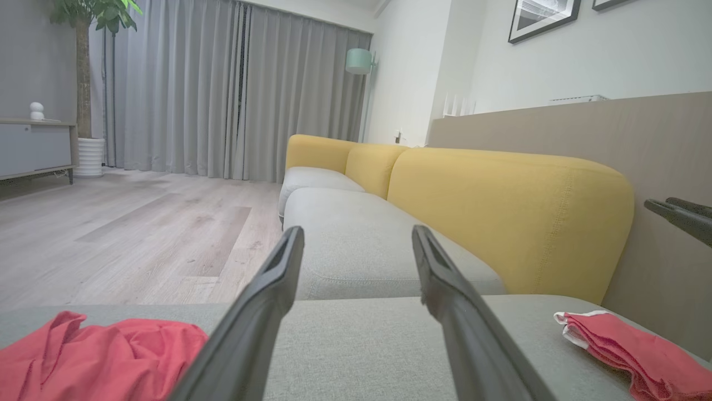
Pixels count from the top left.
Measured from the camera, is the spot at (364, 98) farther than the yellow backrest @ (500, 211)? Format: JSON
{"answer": true}
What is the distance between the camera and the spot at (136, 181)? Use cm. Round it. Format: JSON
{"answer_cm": 253}
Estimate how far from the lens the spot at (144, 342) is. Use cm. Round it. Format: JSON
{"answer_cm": 23}
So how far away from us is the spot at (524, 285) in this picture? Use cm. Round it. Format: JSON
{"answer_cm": 74}
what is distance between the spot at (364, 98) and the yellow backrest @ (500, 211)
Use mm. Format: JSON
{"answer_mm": 3100}
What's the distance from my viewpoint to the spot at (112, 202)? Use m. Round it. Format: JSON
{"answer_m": 1.83}
